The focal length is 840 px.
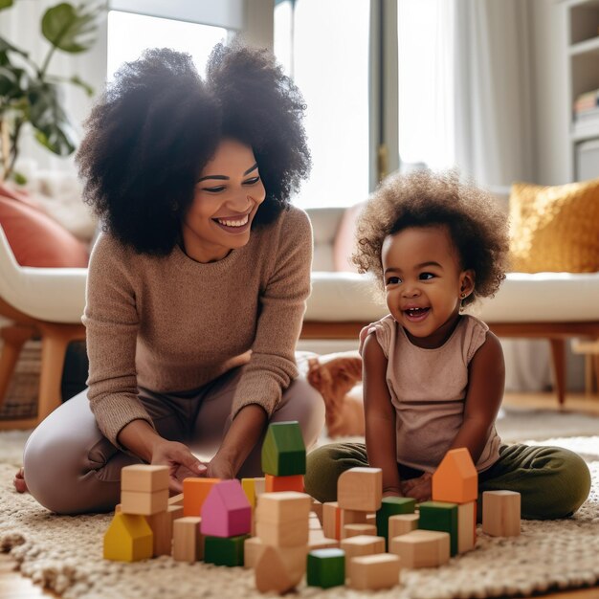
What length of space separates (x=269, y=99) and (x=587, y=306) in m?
1.61

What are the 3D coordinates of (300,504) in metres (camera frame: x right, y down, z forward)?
(0.00, 0.20, 0.83)

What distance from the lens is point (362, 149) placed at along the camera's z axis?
4.03 m

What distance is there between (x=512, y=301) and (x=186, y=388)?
1.32 meters

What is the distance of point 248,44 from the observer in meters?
1.42

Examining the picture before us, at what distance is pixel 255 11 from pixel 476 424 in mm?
3116

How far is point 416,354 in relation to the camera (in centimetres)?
129

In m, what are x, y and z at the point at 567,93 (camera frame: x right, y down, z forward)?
(1.28, -0.98, 3.99)

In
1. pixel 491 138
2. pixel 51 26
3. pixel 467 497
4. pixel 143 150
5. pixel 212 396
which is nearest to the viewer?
pixel 467 497

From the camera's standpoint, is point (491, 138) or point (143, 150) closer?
point (143, 150)

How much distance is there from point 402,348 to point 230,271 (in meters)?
0.32

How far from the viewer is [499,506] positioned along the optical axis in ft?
3.53

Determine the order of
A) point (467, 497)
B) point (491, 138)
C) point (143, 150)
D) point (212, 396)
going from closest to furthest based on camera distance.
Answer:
point (467, 497) → point (143, 150) → point (212, 396) → point (491, 138)

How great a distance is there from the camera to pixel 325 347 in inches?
145

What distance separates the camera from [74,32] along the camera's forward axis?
10.1ft

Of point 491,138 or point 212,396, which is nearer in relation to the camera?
point 212,396

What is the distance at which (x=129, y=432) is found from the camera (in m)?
1.24

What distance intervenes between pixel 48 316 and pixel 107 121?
3.35ft

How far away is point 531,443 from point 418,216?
0.96m

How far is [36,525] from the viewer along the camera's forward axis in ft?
4.00

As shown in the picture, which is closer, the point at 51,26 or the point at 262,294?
the point at 262,294

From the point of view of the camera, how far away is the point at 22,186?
2.97m

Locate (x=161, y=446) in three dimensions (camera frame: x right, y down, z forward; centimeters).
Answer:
(-19, 21, 117)
